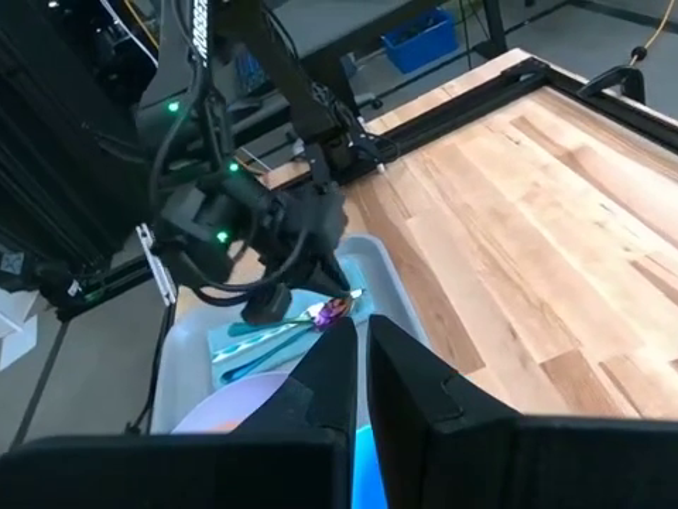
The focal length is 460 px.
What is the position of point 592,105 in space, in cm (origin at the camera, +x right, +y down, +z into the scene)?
(37.4, -22.1, 69.4)

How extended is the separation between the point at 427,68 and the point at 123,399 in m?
2.657

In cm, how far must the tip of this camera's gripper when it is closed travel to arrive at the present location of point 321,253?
35.0

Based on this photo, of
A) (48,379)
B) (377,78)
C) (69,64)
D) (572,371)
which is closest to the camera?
(572,371)

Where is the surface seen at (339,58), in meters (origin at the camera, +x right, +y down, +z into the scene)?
(0.000, -0.446, 1.043)

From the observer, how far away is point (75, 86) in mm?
2720

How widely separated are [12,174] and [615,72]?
108.89 inches

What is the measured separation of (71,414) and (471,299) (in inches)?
81.02

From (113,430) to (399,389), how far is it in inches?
80.79

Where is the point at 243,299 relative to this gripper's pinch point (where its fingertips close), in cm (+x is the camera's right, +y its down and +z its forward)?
(-9.9, 2.5, 33.8)

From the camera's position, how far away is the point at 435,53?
3.088 m

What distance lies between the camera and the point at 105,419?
1843 millimetres

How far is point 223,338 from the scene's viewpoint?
640 millimetres

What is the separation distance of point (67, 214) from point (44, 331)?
70.8 centimetres

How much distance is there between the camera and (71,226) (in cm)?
263.5

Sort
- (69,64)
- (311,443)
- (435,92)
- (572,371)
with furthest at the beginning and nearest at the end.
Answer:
1. (69,64)
2. (435,92)
3. (572,371)
4. (311,443)

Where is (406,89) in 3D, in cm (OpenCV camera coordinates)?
(43.0, -107.0, 299.9)

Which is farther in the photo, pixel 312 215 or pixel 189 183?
pixel 312 215

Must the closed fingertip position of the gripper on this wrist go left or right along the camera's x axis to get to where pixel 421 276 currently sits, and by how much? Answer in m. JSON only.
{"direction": "right", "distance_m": 0.100}

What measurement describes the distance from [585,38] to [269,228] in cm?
282.1

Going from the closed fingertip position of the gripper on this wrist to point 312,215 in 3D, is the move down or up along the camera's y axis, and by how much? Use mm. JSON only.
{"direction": "up", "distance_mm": 56}

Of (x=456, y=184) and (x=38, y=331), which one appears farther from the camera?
(x=38, y=331)

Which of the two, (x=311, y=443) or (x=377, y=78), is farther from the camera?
(x=377, y=78)

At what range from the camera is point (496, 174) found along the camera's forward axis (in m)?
0.677

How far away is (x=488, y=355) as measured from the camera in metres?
0.476

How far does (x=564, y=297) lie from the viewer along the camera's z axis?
1.605ft

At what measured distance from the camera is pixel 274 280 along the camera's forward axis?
43.6 centimetres
